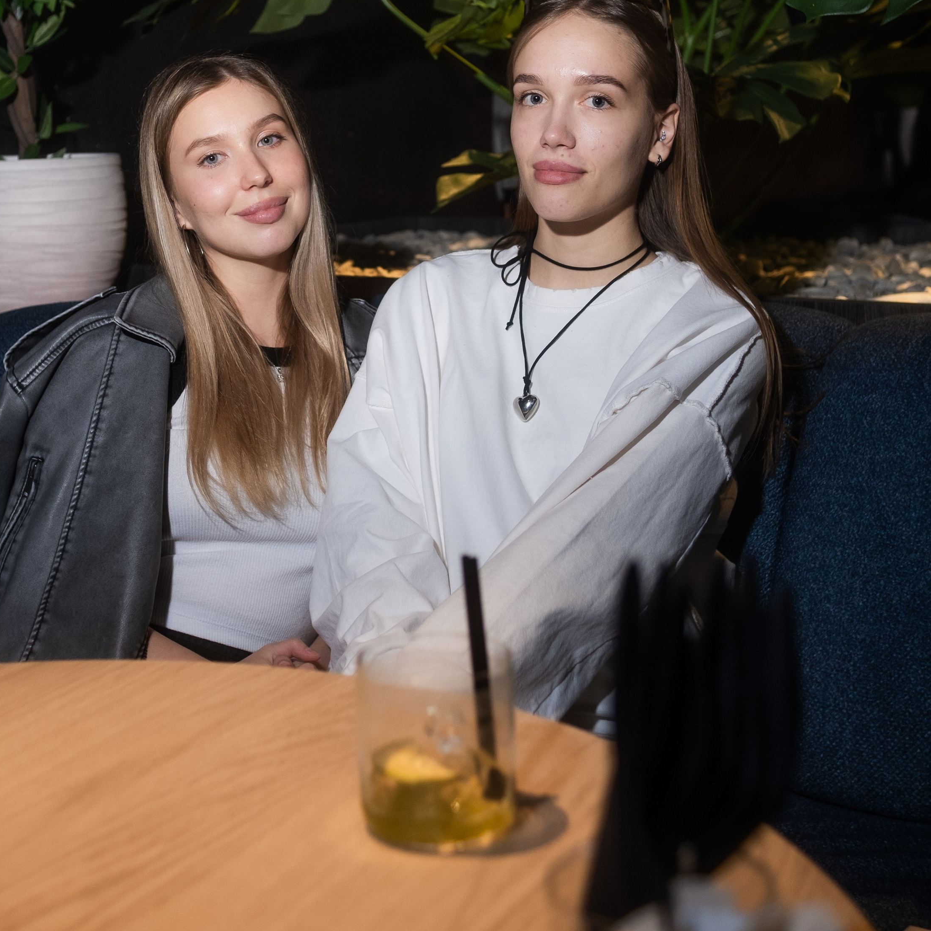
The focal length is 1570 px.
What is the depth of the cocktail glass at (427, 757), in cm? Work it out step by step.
Endpoints: (438, 637), (438, 852)
True span ≈ 11.8 cm
Span in pixels = 852 − 637 = 215 px
Depth = focal length × true span / span in pixels = 1570 × 11.8 / 215 = 86.2 cm
